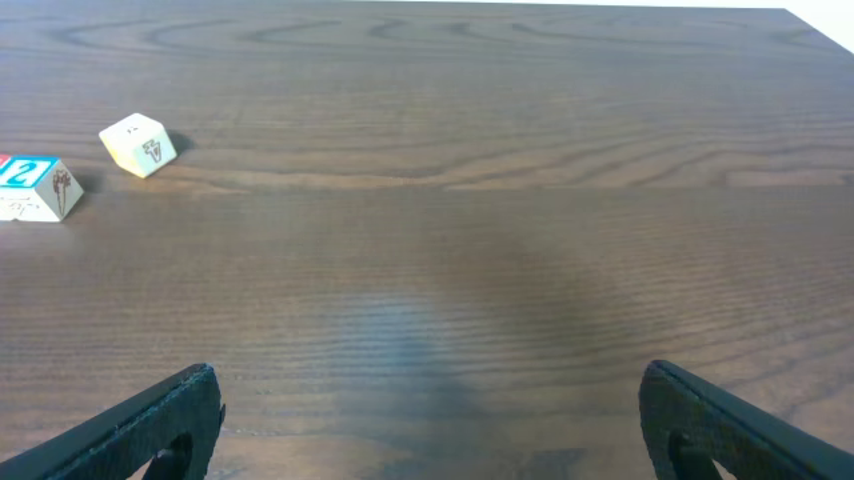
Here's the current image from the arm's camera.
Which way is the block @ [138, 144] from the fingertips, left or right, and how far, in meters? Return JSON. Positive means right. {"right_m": -0.198}
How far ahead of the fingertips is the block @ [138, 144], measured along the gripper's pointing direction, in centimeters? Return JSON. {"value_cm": 22.3}
